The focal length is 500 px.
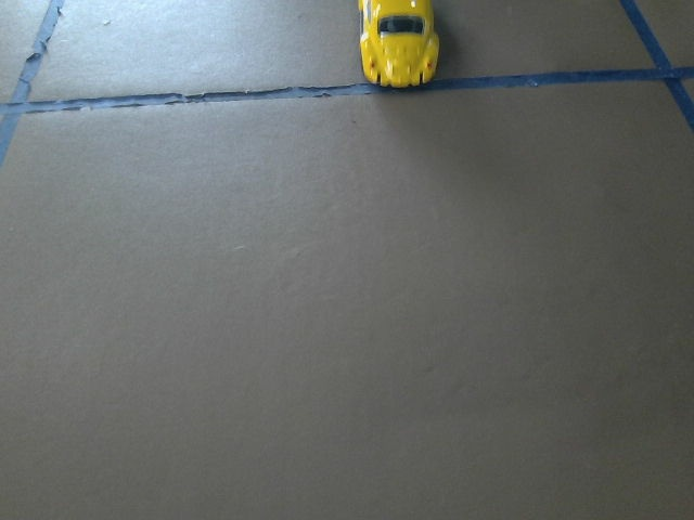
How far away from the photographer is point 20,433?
8.01 inches

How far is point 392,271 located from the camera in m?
0.239

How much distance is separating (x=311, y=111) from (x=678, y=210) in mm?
202

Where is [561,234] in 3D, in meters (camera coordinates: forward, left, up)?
(0.247, -0.104, 0.014)

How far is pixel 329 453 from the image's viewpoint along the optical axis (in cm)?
19.7

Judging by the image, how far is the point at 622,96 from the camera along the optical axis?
29.5cm

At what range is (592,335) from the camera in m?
0.219

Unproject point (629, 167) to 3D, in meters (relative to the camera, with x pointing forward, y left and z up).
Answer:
(0.267, -0.150, 0.051)

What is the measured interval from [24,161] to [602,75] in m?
0.340

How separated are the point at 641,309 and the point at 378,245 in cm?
12.1

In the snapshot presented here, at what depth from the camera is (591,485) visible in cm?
18.9

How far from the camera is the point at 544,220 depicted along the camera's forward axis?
9.89 inches

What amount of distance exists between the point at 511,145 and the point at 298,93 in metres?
0.127

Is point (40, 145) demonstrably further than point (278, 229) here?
Yes

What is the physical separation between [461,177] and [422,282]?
68 millimetres

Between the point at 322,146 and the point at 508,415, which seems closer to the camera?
the point at 508,415

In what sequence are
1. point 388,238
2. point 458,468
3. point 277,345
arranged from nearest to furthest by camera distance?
point 458,468, point 277,345, point 388,238

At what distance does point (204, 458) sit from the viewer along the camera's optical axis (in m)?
0.198

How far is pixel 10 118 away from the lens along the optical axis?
297mm

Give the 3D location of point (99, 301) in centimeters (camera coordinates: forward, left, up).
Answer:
(23.4, 11.5, -1.8)

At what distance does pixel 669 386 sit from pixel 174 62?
12.67 inches

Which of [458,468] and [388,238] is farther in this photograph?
[388,238]

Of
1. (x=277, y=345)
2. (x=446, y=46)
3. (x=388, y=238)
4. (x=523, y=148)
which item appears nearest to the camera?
(x=277, y=345)
